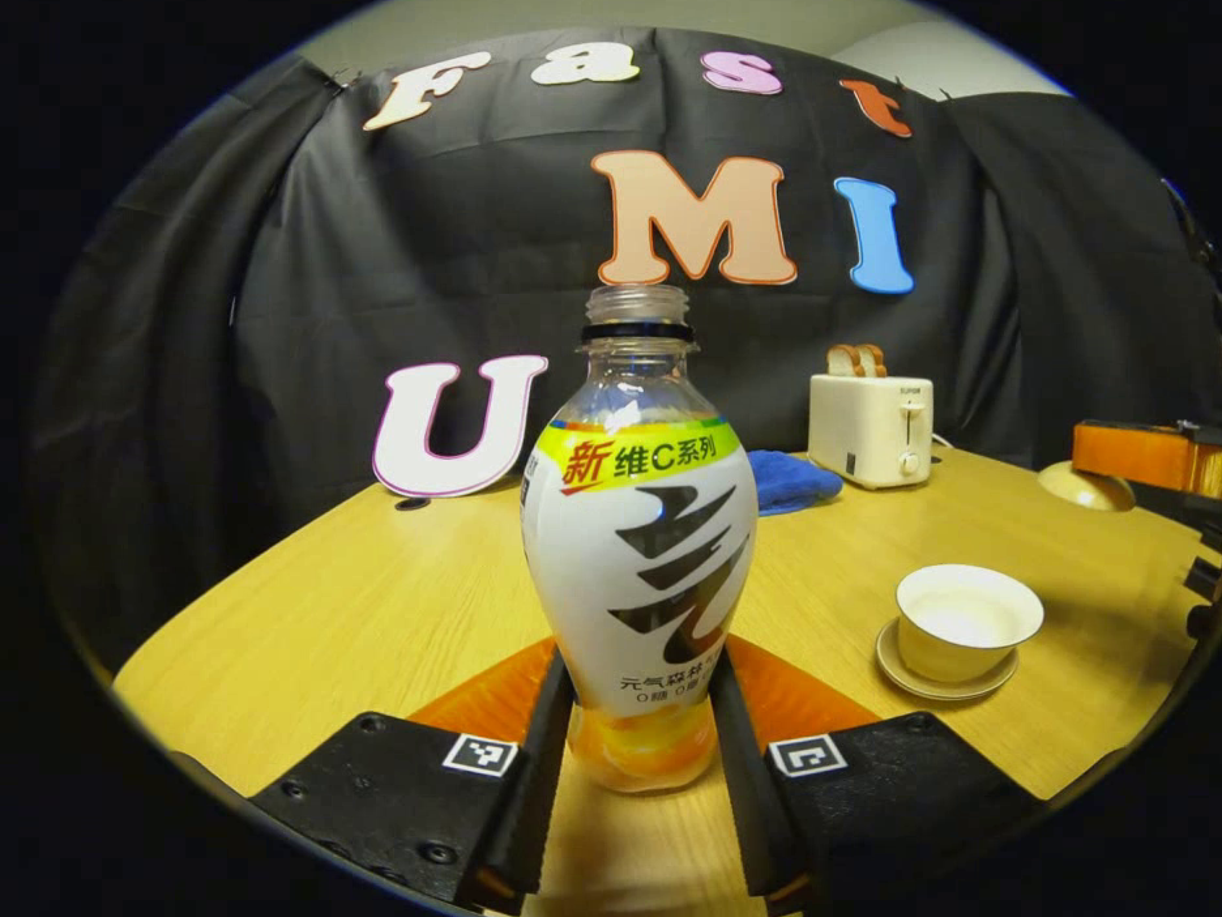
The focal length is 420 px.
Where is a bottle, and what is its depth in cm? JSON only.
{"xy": [636, 500], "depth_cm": 8.2}
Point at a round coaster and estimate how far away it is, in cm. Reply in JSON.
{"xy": [938, 690], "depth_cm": 13.4}
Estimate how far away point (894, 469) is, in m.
0.493
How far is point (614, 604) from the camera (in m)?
0.086
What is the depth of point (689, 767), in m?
0.111
